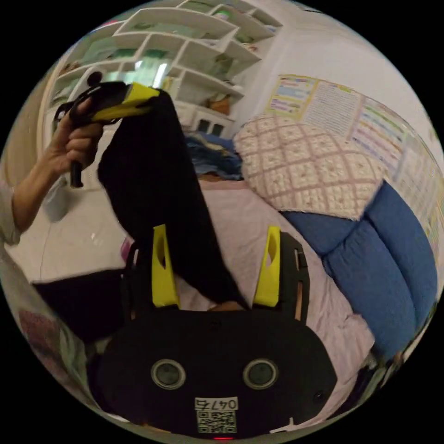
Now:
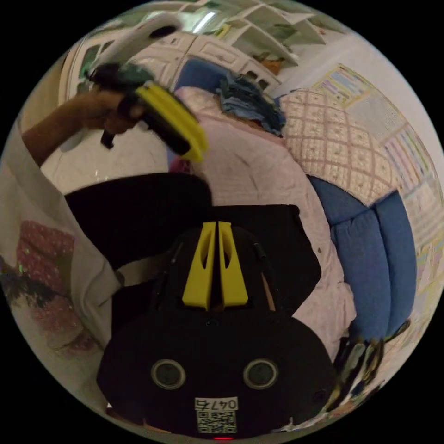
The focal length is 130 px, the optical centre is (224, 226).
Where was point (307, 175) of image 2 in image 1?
[280, 211]
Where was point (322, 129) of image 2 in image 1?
[281, 155]
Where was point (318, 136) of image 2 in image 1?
[279, 164]
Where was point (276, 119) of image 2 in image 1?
[229, 163]
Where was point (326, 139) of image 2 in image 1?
[287, 165]
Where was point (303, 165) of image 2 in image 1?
[272, 203]
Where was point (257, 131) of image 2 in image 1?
[215, 183]
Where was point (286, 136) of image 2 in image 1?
[247, 176]
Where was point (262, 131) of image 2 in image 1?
[220, 181]
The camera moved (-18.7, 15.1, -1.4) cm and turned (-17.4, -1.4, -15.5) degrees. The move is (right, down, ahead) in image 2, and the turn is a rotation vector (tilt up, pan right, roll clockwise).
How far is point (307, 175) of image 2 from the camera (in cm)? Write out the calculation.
Same point in image 1: (280, 211)
Lens distortion: too large to triangulate
Depth by eye ≈ 92.9 cm
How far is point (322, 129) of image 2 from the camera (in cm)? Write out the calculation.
Same point in image 1: (281, 155)
Lens distortion: too large to triangulate
Depth by eye ≈ 74.5 cm
